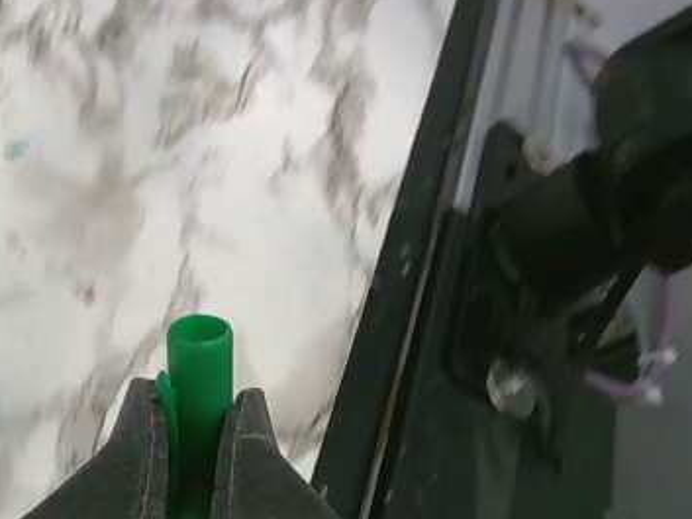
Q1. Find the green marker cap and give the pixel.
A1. column 197, row 402

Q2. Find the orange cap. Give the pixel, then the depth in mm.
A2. I don't see an orange cap.

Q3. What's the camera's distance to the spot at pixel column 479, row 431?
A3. Its depth is about 355 millimetres.

